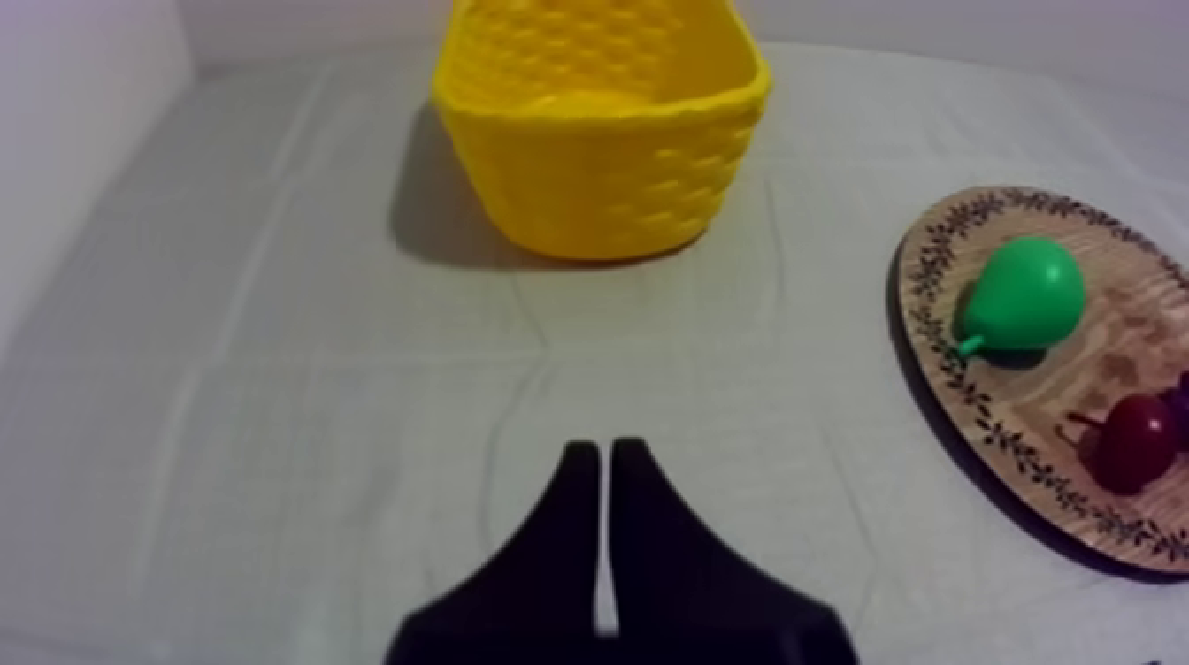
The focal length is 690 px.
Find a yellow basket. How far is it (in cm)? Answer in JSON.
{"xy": [575, 142], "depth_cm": 34.3}
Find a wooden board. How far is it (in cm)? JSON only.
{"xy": [1005, 400], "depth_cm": 34.3}
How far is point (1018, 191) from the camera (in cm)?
46.4
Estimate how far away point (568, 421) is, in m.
0.351
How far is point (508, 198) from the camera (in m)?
0.391
